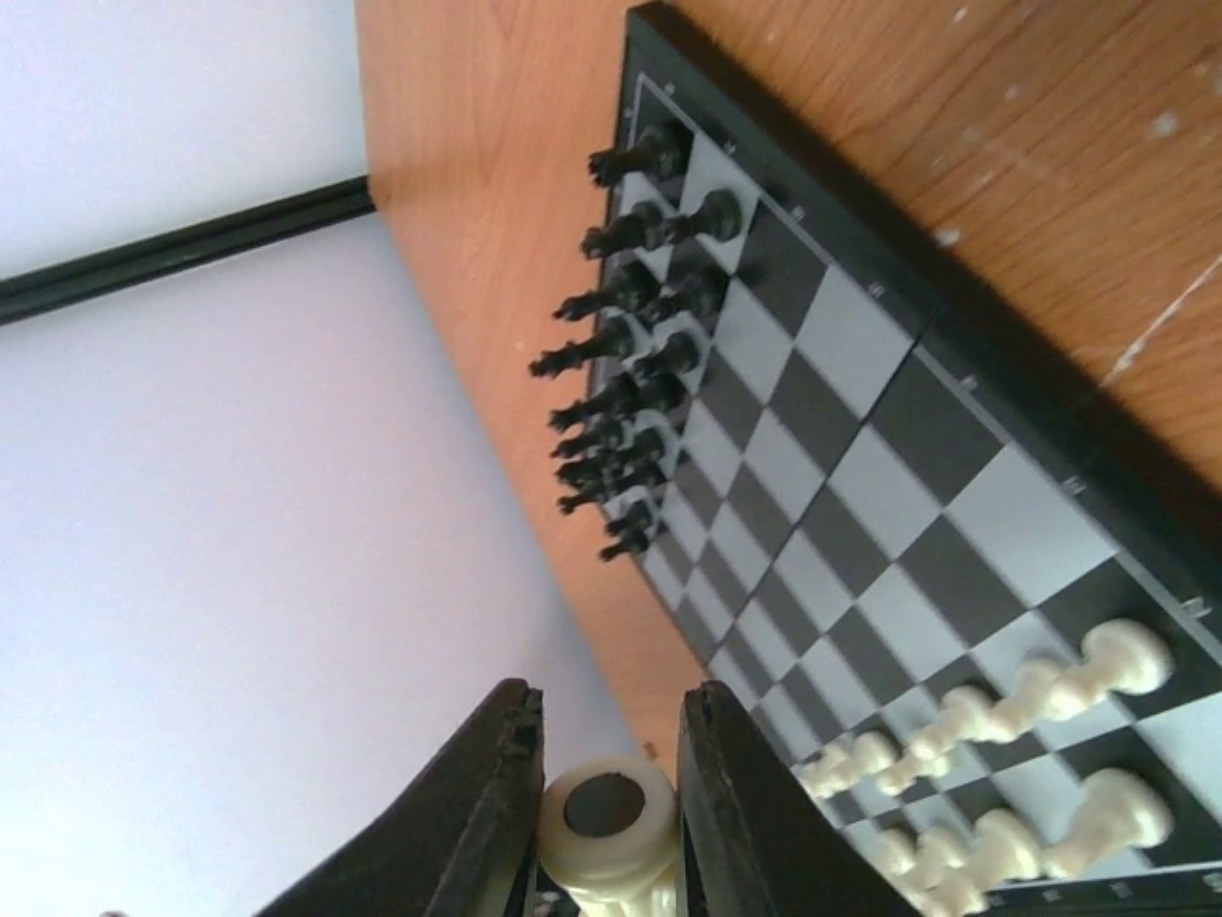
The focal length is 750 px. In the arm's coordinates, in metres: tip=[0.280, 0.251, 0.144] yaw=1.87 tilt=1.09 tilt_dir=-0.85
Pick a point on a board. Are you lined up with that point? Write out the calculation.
Board: pixel (902, 507)
Spot straight below the gripper: (621, 709)
Offset right in the picture: about -0.038 m (as if seen from straight overhead; perspective puts the point's pixel right of the landing spot)
Offset up in the picture: about -0.076 m (as if seen from straight overhead; perspective puts the point's pixel above the landing spot)
Picture right, in the arm's axes = (cos(yaw), sin(yaw)) = (cos(1.87), sin(1.87)) = (-0.295, 0.956)
Picture up, in the arm's axes = (-sin(yaw), cos(yaw)) = (-0.956, -0.295)
Move = offset right * picture right + offset up * picture up = -0.038 * (-0.295, 0.956) + (-0.076) * (-0.956, -0.295) = (0.084, -0.014) m
Target = tip + move = (0.280, 0.251) + (0.084, -0.014) = (0.364, 0.237) m
Length of the move = sqrt(0.084^2 + (-0.014)^2) = 0.085 m
Lined up (within 0.02 m)? 0.085 >= 0.02, so no
